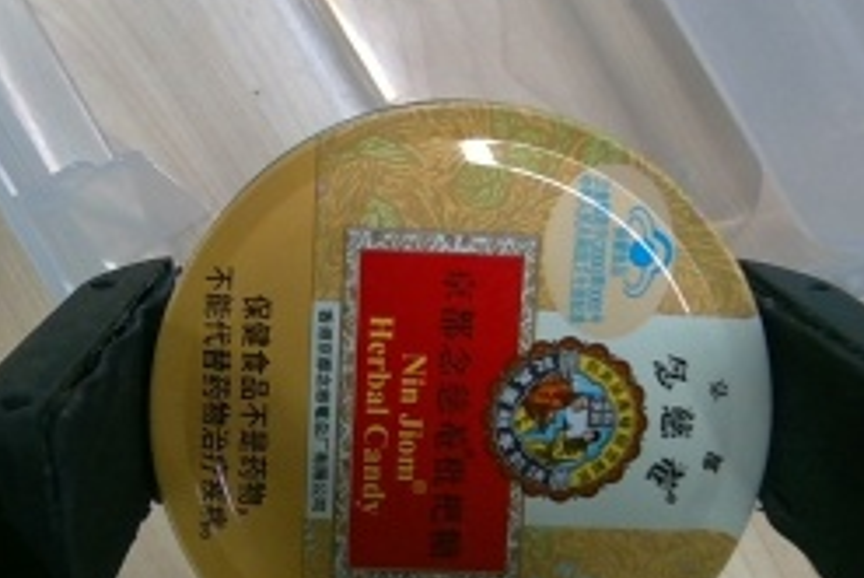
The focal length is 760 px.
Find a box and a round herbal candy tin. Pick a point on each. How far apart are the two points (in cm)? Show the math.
Box: at (99, 8), depth ≈ 23.1 cm
Round herbal candy tin: at (463, 387), depth ≈ 7.9 cm
Gap across the image ≈ 13.0 cm
Depth gap = 23.1 − 7.9 = 15.2 cm
Total distance = √(gap across the image² + depth gap²) = √(13.0² + 15.2²) = 20.0 cm
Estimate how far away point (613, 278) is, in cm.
7.9
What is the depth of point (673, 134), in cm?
24.2
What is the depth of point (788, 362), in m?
0.082
